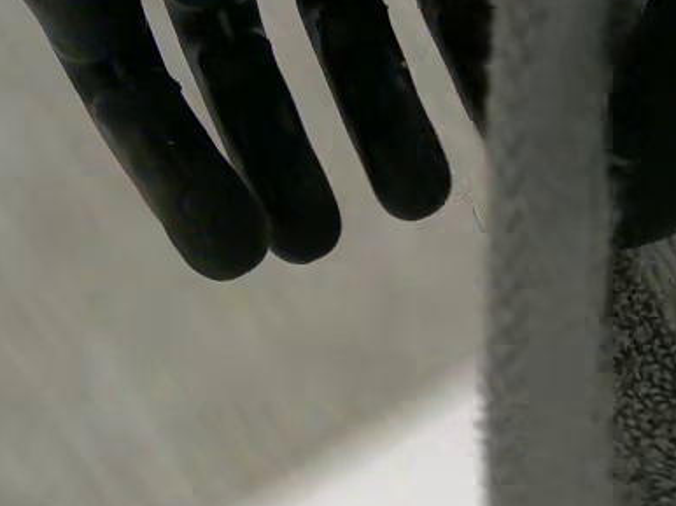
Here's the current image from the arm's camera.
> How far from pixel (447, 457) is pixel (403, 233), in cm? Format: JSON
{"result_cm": 18.2}
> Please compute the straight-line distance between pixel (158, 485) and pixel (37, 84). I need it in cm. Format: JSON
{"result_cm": 31.1}
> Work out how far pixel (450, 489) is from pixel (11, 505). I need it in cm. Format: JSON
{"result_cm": 33.3}
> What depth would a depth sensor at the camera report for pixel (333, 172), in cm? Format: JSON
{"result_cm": 54.7}
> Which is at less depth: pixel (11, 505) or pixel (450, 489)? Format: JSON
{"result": "pixel (450, 489)"}
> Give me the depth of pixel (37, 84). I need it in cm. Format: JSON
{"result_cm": 51.0}
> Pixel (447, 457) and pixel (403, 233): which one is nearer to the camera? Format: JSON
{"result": "pixel (447, 457)"}
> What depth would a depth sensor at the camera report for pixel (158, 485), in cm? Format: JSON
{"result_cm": 55.2}
